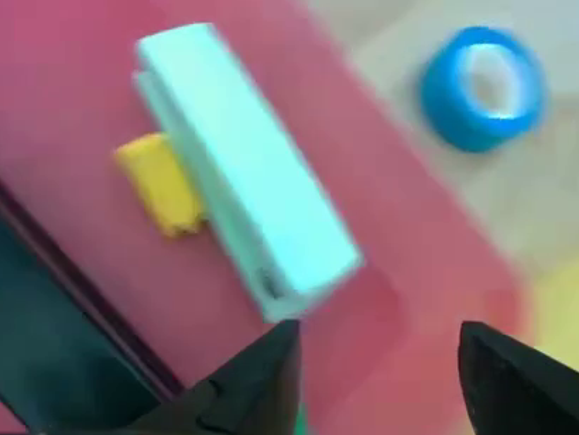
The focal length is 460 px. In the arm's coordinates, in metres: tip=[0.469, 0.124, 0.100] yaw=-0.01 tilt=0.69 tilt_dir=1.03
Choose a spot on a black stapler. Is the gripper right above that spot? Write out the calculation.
Black stapler: pixel (6, 291)
Going straight down, the gripper lands at: (272, 347)
Offset right in the image: about -0.087 m
Offset up in the image: about 0.012 m
Image right, in the arm's axes = (cos(yaw), sin(yaw)) = (cos(-0.01), sin(-0.01)) = (1.000, -0.010)
Image up, in the arm's axes = (-sin(yaw), cos(yaw)) = (0.010, 1.000)
Move = offset right * image right + offset up * image up = -0.087 * (1.000, -0.010) + 0.012 * (0.010, 1.000) = (-0.087, 0.013) m
New position = tip + move = (0.469, 0.124) + (-0.087, 0.013) = (0.382, 0.137) m
Length of the move = sqrt((-0.087)^2 + 0.013^2) = 0.088 m
Lined up (within 0.02 m)? 0.088 >= 0.02, so no
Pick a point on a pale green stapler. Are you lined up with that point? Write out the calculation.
Pale green stapler: pixel (245, 180)
Going straight down, the gripper lands at: (272, 347)
Offset right in the image: about -0.024 m
Offset up in the image: about 0.054 m
Image right, in the arm's axes = (cos(yaw), sin(yaw)) = (cos(-0.01), sin(-0.01)) = (1.000, -0.010)
Image up, in the arm's axes = (-sin(yaw), cos(yaw)) = (0.010, 1.000)
Move = offset right * image right + offset up * image up = -0.024 * (1.000, -0.010) + 0.054 * (0.010, 1.000) = (-0.023, 0.054) m
New position = tip + move = (0.469, 0.124) + (-0.023, 0.054) = (0.446, 0.178) m
Length of the move = sqrt((-0.023)^2 + 0.054^2) = 0.059 m
Lined up (within 0.02 m)? 0.059 >= 0.02, so no
